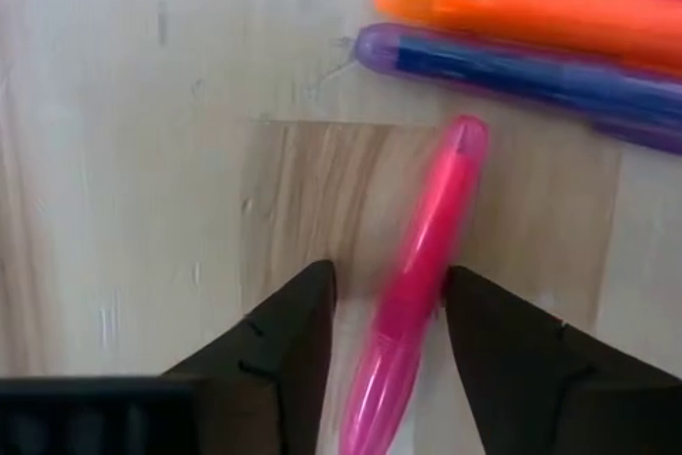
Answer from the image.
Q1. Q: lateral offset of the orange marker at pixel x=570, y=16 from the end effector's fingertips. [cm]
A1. right by 2.8cm

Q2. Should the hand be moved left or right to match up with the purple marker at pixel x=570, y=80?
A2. right

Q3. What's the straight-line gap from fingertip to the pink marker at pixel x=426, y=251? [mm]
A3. about 25mm

